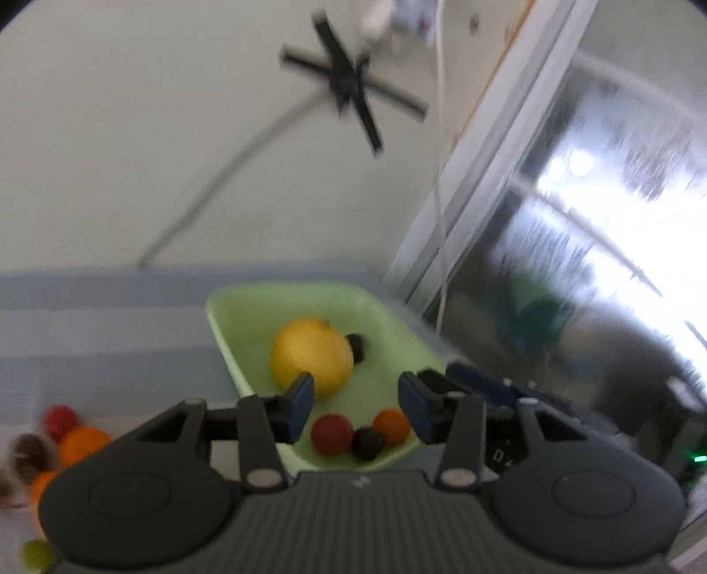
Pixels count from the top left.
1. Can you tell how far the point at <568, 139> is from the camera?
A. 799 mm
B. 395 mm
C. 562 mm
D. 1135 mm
B
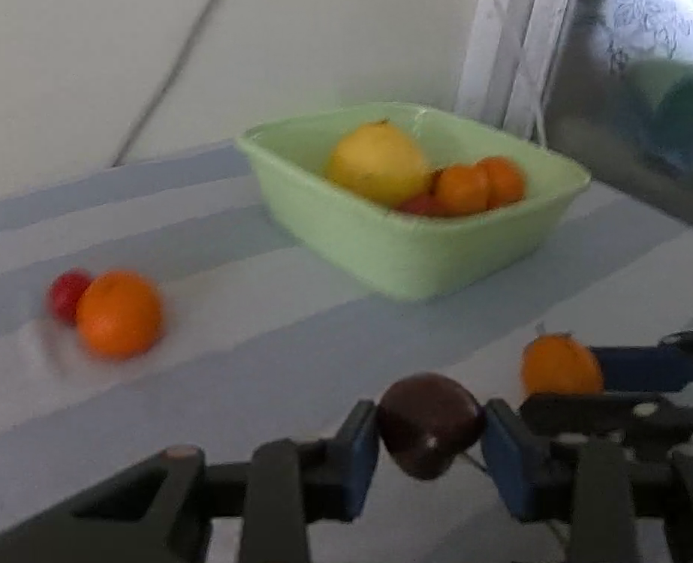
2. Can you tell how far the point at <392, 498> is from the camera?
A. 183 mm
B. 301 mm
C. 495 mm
A
